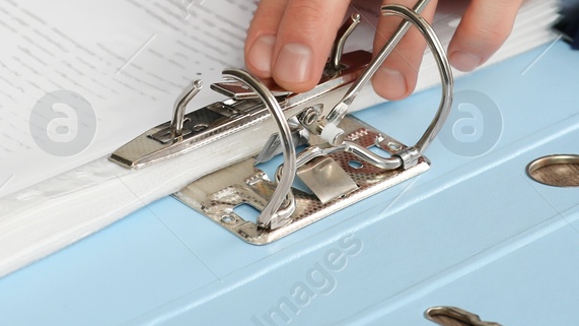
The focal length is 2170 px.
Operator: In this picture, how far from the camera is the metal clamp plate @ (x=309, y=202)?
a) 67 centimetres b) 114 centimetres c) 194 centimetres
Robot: a
